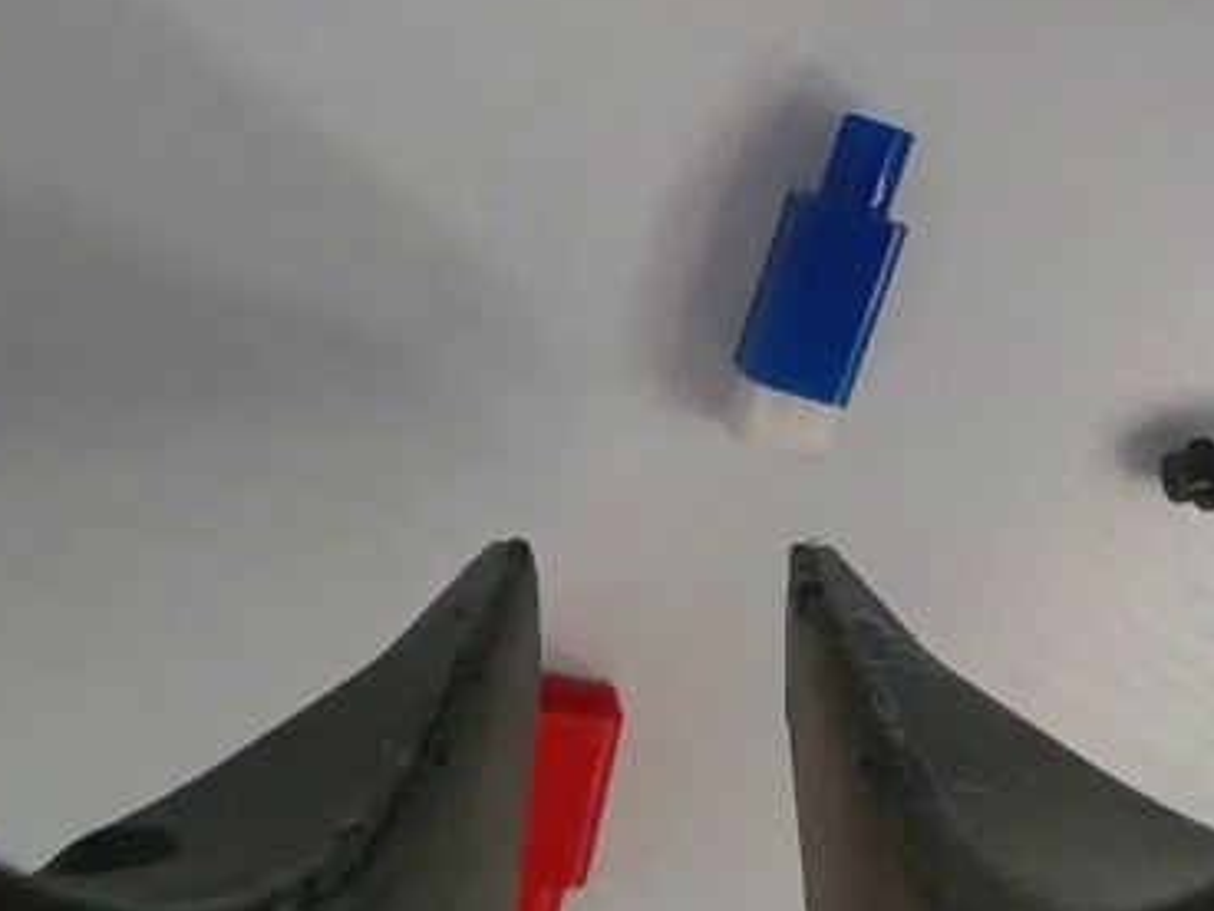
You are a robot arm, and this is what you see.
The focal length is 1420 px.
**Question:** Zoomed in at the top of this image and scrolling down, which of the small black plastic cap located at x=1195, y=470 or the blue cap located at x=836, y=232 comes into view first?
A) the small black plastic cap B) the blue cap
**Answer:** B)

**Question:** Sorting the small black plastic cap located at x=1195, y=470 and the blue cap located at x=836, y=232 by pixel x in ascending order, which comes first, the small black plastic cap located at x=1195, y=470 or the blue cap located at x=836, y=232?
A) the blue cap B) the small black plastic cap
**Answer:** A)

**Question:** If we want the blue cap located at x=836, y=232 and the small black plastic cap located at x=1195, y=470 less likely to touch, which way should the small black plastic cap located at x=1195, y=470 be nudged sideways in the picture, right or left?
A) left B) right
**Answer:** B)

